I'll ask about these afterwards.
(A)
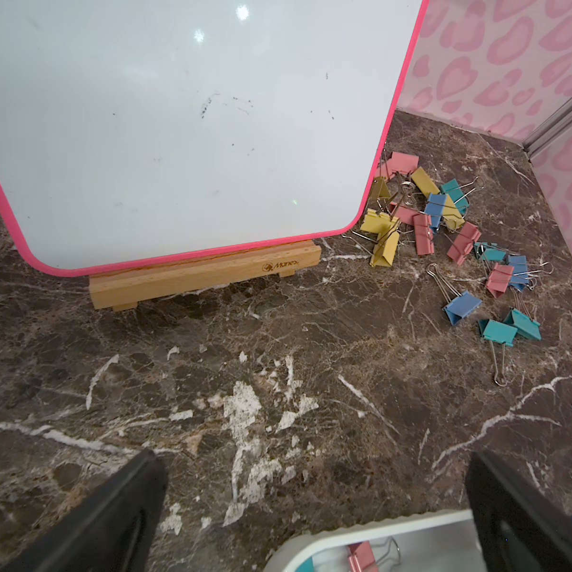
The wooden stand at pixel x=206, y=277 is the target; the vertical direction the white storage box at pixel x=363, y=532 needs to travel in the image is up.
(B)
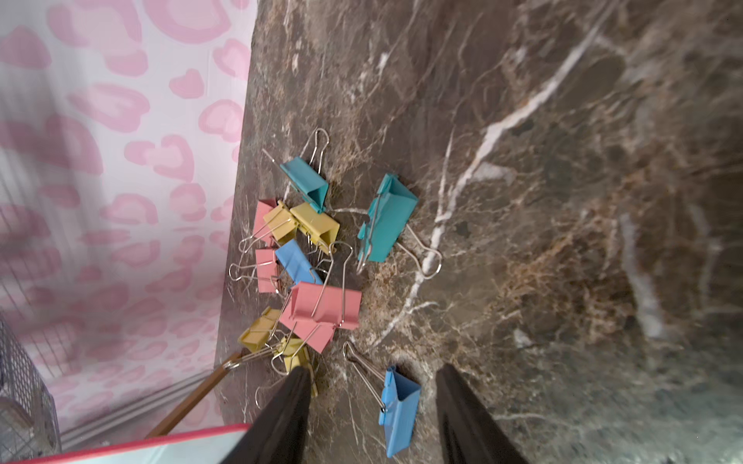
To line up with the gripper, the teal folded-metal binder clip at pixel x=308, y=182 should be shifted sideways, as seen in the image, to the right.
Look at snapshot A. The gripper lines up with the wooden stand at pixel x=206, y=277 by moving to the left.
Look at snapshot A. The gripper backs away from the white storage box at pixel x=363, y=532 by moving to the left.
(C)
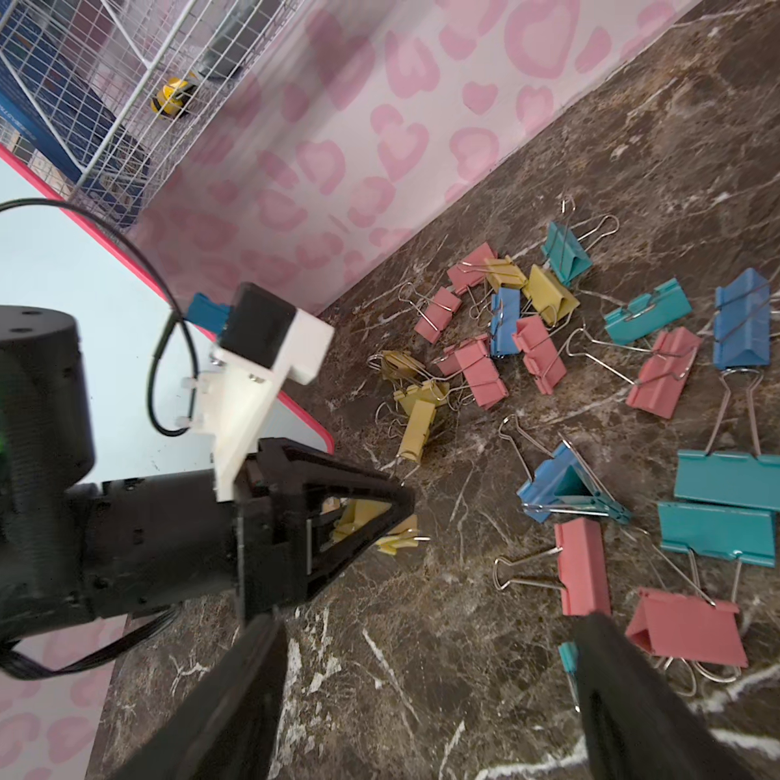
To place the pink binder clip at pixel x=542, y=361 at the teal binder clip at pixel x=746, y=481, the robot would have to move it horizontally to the right in the image.
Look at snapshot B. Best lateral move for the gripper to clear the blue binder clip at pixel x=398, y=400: left.
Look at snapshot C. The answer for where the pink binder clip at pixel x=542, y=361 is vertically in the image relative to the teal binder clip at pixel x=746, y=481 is up.
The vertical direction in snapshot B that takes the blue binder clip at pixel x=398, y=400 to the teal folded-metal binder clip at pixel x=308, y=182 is up.
